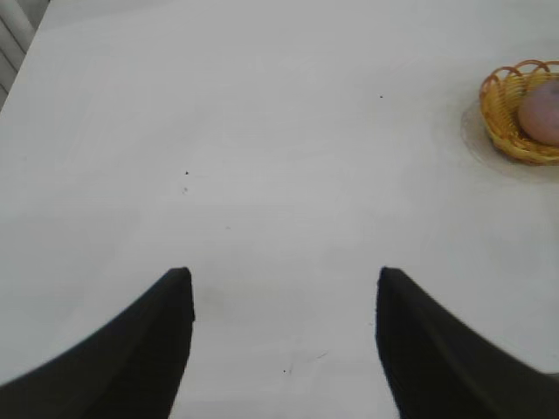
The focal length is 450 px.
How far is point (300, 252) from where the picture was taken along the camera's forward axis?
0.38 meters

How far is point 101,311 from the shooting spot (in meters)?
0.35

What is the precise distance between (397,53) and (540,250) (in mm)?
267

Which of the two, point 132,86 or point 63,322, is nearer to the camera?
point 63,322

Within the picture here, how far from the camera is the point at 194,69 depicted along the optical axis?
507mm

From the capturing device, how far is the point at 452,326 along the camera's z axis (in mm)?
91

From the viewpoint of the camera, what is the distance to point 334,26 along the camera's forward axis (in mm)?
550

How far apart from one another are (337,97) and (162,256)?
246mm

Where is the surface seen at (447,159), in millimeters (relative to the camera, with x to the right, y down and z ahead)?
(156, -37, 434)

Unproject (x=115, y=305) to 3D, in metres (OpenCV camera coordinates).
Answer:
(-0.132, 0.083, 0.352)

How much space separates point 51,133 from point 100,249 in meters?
0.15

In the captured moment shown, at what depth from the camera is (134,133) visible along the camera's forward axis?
17.80 inches

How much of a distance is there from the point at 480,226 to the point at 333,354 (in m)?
0.17

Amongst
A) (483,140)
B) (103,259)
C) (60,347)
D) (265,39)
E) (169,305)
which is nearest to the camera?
(169,305)

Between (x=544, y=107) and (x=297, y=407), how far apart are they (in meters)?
0.33

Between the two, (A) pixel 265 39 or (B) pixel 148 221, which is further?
(A) pixel 265 39

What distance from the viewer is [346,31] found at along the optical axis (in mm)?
545

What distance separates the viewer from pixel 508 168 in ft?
1.40

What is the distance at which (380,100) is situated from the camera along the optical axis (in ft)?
1.57

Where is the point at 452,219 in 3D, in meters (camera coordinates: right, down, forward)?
(0.145, 0.019, 0.395)

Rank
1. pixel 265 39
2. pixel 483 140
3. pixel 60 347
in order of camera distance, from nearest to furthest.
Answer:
pixel 60 347 → pixel 483 140 → pixel 265 39

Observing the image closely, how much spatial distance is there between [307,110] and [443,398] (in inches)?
16.18

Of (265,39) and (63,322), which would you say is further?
(265,39)
